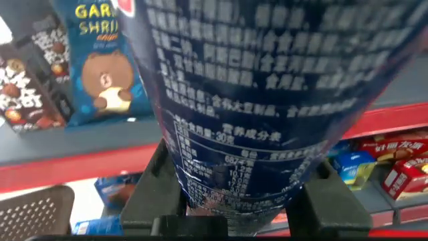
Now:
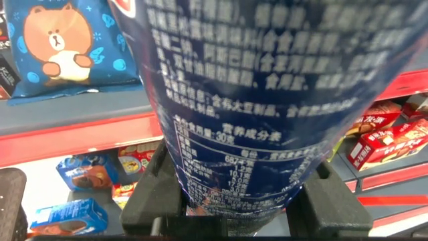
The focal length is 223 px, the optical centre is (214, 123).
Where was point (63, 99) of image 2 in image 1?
[107, 127]
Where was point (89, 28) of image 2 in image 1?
[132, 68]
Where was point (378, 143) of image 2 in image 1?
[415, 171]
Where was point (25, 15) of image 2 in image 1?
[84, 60]
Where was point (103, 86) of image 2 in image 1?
[140, 116]
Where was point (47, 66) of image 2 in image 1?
[97, 100]
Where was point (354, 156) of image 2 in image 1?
[388, 185]
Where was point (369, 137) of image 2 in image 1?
[405, 164]
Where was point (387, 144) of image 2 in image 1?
[426, 173]
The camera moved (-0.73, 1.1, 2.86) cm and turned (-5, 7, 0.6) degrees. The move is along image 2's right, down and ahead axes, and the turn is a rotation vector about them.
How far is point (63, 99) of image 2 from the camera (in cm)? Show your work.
Match in image 1: (107, 127)
Lens distortion: small
Without the rotation = (107, 127) rotated by (5, -7, -0.6) degrees = (71, 108)
Disparity in y = 108 - 99 = 9 px, too small to triangulate
Depth by eye ≈ 31.0 cm
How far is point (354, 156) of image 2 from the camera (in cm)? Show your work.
Match in image 1: (388, 185)
Lens distortion: small
Without the rotation = (388, 185) rotated by (5, -7, -0.6) degrees = (346, 159)
Disparity in x = 346 - 354 = -8 px, too small to triangulate
Depth by eye ≈ 70.9 cm
